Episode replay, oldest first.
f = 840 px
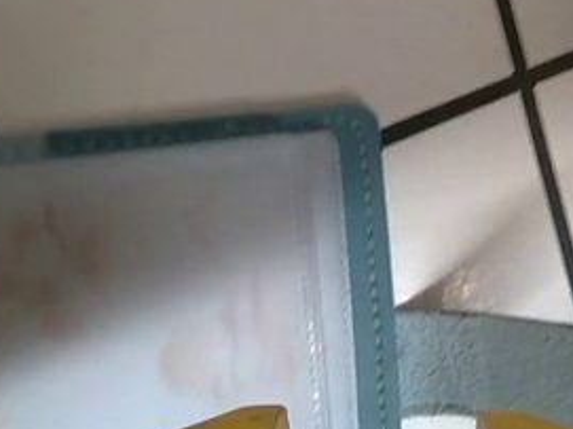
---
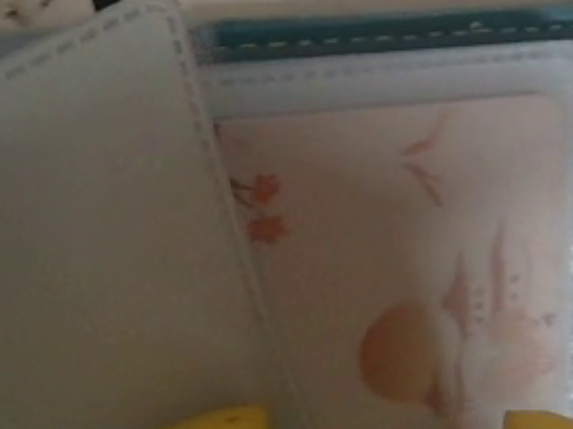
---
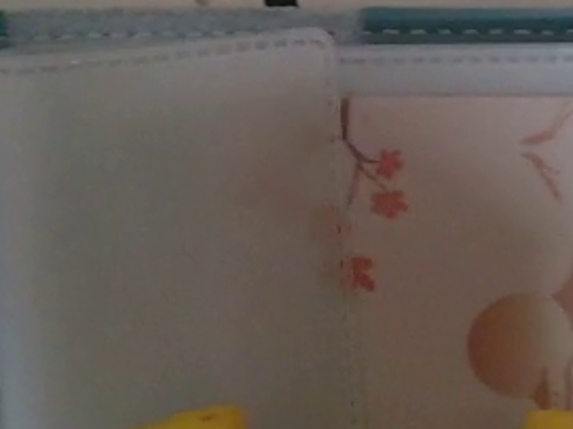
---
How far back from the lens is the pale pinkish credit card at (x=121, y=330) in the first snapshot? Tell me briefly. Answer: Approximately 144 millimetres.
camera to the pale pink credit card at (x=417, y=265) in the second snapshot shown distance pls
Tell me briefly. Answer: I'd estimate 97 millimetres.
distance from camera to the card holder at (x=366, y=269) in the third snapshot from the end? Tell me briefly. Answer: Somewhere near 157 millimetres.
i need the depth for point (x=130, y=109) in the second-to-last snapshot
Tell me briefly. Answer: 87 millimetres or so.
